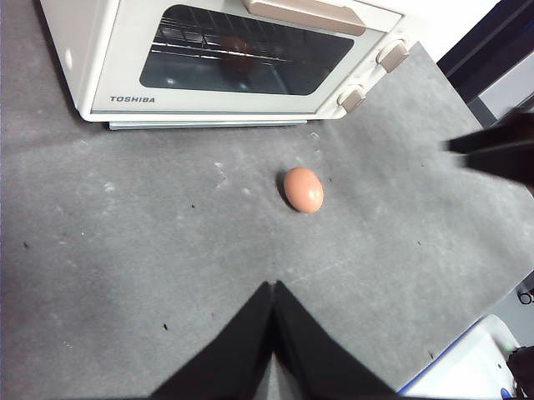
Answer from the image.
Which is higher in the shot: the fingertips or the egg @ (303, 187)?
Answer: The egg @ (303, 187).
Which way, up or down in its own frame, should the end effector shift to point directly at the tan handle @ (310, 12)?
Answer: Up.
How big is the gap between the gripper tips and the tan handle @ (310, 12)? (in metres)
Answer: 0.26 m.
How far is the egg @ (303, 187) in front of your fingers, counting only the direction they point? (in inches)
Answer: 13 in.
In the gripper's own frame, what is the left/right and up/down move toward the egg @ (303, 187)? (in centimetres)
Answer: Right by 3 cm, then down by 7 cm.
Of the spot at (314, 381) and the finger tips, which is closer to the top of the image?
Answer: The finger tips.
